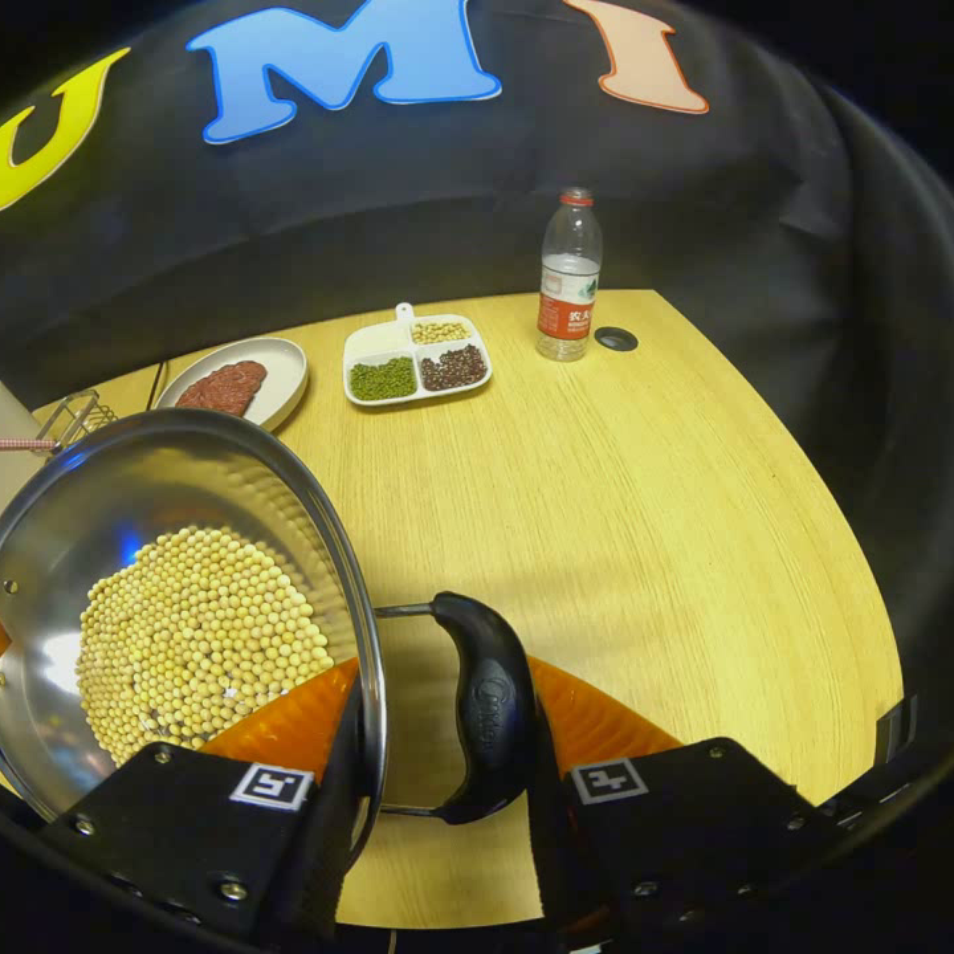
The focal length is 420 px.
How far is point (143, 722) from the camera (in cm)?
14.4
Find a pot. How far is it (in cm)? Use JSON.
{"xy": [164, 477], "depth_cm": 18.8}
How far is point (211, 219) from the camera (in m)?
0.364
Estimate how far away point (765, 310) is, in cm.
48.0
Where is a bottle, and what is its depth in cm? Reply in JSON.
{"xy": [569, 272], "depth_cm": 35.2}
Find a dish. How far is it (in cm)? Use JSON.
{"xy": [416, 358], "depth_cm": 44.7}
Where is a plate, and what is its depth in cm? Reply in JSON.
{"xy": [284, 375], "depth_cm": 47.2}
